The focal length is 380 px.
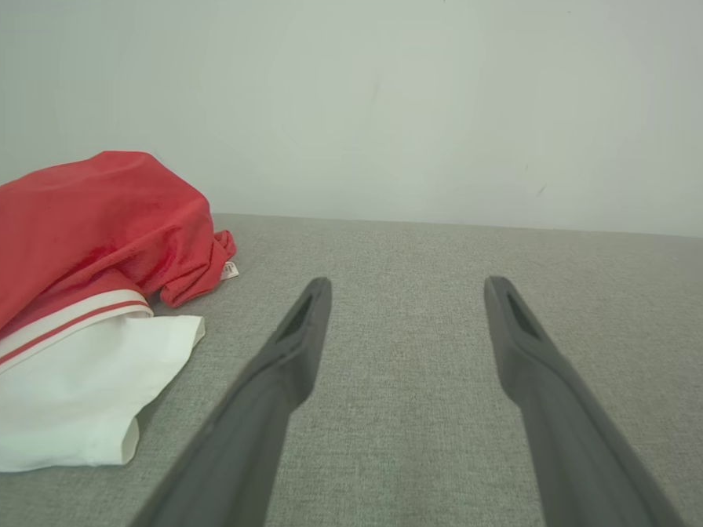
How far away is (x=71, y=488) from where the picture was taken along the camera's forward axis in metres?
0.19

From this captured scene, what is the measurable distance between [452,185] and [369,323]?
383mm

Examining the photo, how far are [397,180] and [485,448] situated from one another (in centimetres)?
46.4

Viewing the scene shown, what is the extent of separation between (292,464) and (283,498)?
0.056 ft

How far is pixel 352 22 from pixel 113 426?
51.4 cm

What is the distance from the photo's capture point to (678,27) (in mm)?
449

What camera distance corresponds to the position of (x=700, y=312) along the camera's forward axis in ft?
0.92

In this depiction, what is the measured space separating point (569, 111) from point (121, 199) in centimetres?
55.9

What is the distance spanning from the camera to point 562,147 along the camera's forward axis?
0.54m

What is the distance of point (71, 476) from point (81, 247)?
0.14 meters

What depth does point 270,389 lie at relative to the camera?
74 millimetres

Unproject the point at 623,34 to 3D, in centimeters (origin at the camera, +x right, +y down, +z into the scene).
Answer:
(36.3, -31.2, 46.3)

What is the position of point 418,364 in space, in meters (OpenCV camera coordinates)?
(0.044, 0.067, 0.244)

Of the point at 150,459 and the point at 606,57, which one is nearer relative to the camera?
the point at 150,459

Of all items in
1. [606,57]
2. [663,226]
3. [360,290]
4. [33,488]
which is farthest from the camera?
[663,226]

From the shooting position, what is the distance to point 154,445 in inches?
8.25

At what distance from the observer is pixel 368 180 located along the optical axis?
60.2cm

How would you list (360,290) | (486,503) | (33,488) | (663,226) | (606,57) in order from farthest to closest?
(663,226), (606,57), (360,290), (33,488), (486,503)

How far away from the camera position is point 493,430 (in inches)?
7.93

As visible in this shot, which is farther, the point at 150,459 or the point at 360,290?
the point at 360,290

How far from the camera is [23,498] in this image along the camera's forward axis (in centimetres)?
19.2

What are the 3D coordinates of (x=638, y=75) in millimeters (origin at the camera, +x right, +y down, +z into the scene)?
(402, -268, 483)

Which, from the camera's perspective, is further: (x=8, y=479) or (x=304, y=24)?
(x=304, y=24)
